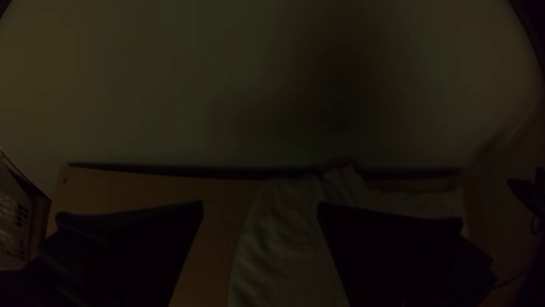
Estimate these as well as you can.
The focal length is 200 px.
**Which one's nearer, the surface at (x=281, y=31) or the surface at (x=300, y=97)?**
The surface at (x=281, y=31) sits closer.

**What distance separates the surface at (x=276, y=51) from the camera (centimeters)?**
Roughly 15 cm.

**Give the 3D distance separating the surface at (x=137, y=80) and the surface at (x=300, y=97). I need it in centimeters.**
17 cm or so.

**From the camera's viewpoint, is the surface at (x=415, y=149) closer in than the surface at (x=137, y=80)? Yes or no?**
No.

